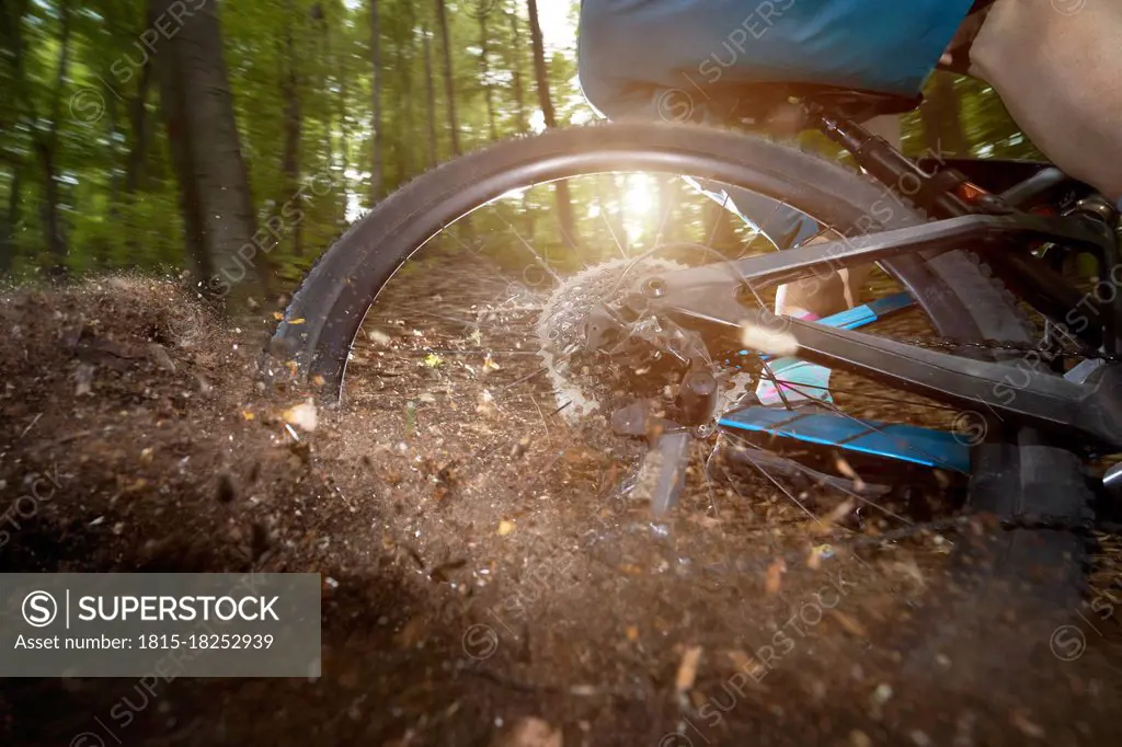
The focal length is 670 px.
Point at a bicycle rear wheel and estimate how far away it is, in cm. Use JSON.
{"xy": [698, 158], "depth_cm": 62.4}
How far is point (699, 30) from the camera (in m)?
0.56
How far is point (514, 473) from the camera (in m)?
0.69
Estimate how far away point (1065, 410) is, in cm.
58.1
